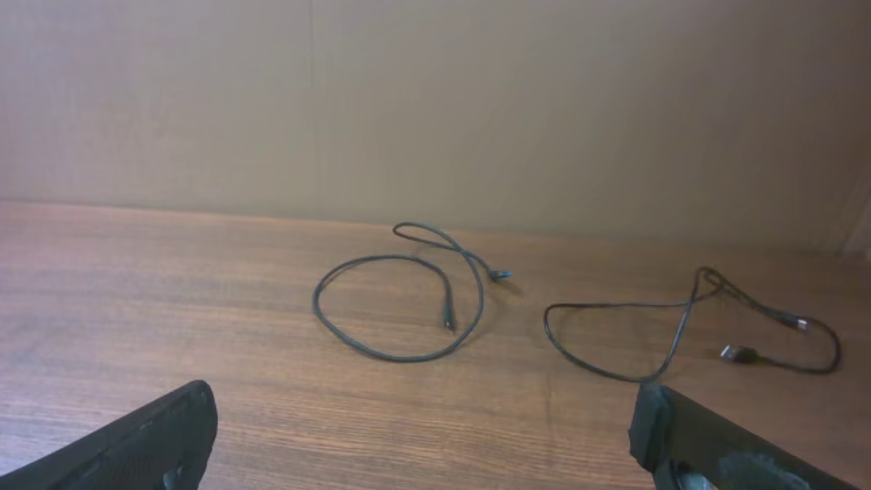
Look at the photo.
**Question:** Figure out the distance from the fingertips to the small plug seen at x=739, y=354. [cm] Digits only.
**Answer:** 40.9

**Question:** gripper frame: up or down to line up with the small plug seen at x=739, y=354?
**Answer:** down

